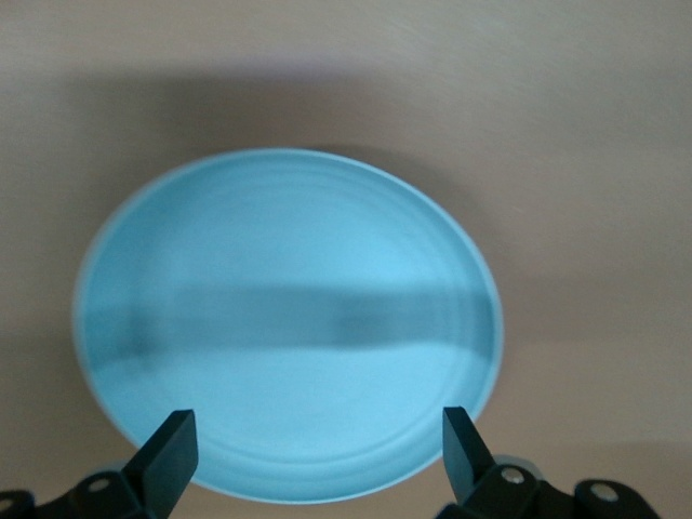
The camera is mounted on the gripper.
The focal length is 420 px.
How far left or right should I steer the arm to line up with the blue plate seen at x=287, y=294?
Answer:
left 20 millimetres
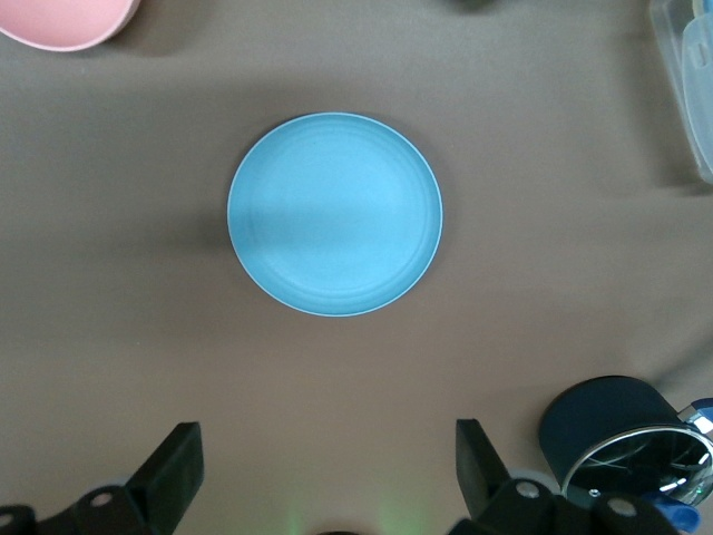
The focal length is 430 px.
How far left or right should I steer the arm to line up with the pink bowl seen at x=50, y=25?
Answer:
left 223 millimetres
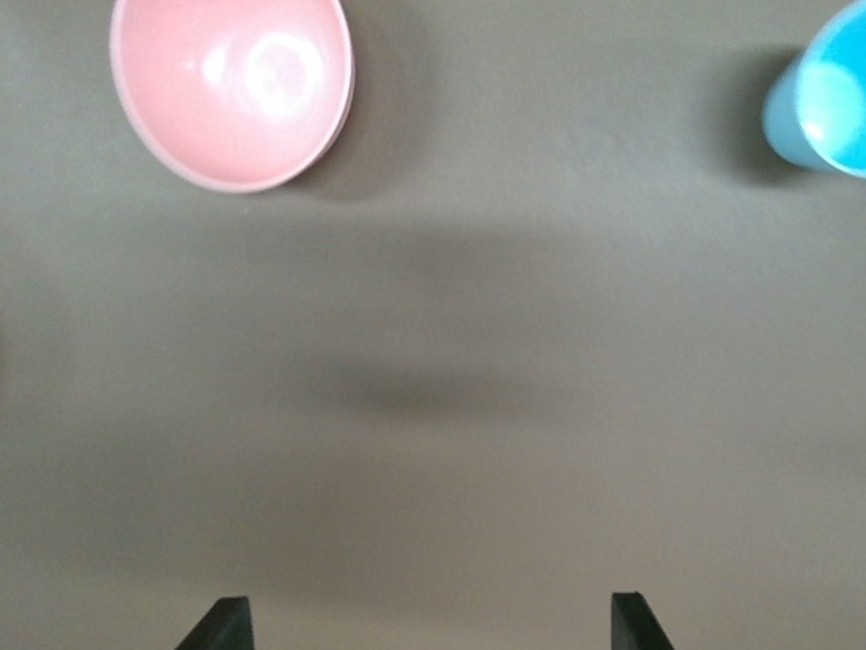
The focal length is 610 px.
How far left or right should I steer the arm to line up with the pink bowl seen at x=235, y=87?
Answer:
left 134 millimetres
